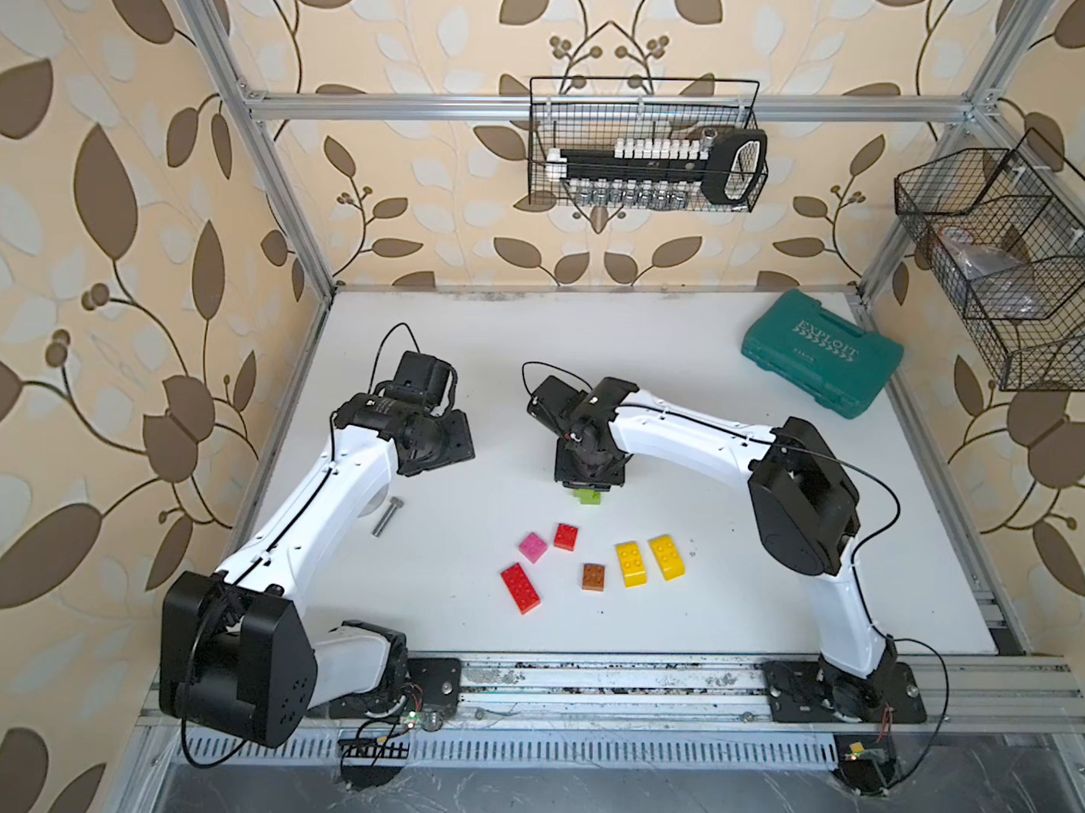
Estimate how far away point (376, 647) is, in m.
0.633
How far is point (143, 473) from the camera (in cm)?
75.1
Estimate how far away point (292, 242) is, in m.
1.133
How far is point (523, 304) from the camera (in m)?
1.219
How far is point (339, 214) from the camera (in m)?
1.124
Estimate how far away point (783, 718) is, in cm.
73.4
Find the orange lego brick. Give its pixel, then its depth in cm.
(593, 575), 83.5 cm
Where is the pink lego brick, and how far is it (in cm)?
(533, 548), 86.5 cm
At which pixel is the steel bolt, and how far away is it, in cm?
(393, 503), 91.5 cm
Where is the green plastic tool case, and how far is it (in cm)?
(827, 357), 105.1 cm
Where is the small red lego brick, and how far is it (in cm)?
(565, 536), 87.1 cm
